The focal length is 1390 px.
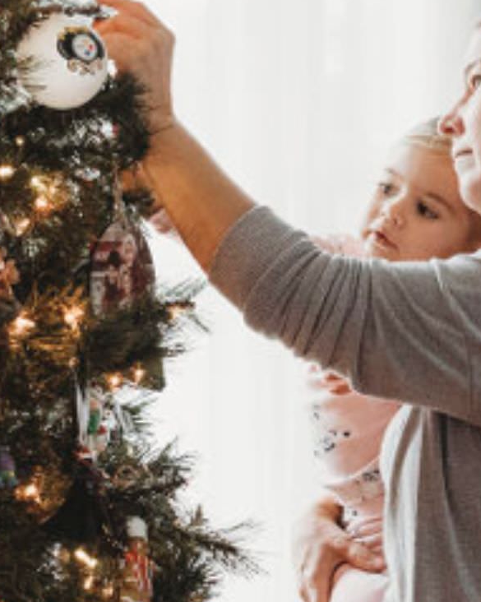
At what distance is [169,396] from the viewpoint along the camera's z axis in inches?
92.8

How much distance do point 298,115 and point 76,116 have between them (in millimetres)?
1088

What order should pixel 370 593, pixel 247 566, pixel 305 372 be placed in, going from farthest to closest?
pixel 305 372, pixel 370 593, pixel 247 566

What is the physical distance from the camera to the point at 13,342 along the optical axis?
128 centimetres

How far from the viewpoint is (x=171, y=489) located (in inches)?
57.6

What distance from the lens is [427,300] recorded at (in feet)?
4.16

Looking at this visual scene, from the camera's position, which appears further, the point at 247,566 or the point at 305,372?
the point at 305,372

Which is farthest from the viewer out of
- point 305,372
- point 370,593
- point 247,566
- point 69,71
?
point 305,372

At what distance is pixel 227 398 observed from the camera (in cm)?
231

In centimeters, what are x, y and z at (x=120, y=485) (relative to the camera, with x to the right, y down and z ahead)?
(-12, 18, 140)

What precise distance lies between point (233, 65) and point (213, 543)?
105 centimetres

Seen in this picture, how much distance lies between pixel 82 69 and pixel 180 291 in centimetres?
32

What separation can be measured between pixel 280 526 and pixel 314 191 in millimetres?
559

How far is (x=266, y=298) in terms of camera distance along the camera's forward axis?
4.13 feet

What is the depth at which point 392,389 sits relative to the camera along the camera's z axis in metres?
1.27

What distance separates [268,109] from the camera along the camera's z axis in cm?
233

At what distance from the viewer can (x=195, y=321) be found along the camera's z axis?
4.87ft

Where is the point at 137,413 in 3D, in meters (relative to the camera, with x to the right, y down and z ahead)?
(-0.11, 0.12, 1.54)

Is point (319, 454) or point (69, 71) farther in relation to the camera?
point (319, 454)

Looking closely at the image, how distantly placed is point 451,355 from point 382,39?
125 cm

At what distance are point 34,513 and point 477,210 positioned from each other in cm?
57

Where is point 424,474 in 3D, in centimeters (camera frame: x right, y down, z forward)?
(18, 17, 136)

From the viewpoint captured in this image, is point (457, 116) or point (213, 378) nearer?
point (457, 116)
